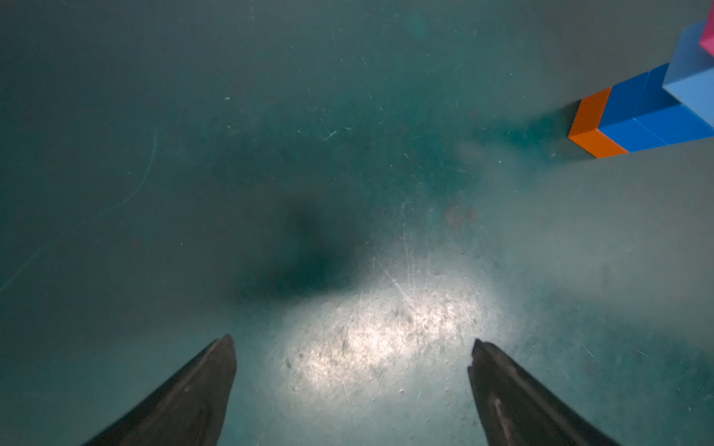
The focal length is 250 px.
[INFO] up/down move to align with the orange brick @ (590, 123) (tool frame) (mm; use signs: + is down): -65
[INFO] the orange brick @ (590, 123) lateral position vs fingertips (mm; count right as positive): 158
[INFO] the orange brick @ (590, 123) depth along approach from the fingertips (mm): 113
